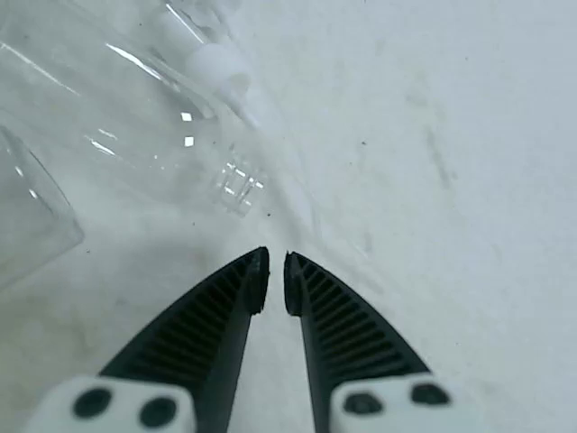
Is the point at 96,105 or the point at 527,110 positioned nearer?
the point at 96,105

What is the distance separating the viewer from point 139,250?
158 millimetres

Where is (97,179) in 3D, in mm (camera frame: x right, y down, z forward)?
(-79, -15, 161)

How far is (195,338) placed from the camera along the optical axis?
0.096 metres

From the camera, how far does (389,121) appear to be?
0.196 meters

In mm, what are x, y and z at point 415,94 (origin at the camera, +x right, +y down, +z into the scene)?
(59, -61, 204)

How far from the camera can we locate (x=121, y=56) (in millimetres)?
174

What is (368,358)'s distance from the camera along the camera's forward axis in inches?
3.57

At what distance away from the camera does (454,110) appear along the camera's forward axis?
20.8 cm

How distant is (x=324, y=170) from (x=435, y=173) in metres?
0.056

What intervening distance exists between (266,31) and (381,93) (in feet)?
0.205

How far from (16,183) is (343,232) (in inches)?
5.07

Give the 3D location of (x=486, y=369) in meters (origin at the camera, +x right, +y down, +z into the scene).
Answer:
(0.083, 0.067, 0.179)

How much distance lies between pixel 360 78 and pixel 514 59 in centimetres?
9.8

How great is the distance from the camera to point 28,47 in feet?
0.538

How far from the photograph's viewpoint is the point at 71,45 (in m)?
0.168

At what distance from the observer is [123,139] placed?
0.546 ft

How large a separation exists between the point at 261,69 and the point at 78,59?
7.6 centimetres

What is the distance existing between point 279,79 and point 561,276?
0.166m
